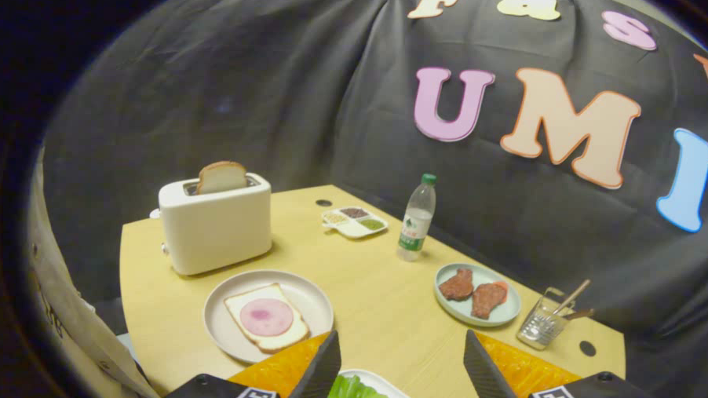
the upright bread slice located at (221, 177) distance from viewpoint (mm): 414
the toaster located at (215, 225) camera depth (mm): 417
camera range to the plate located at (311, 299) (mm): 406
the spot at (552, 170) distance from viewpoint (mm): 499
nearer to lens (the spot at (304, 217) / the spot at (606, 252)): spot at (606, 252)
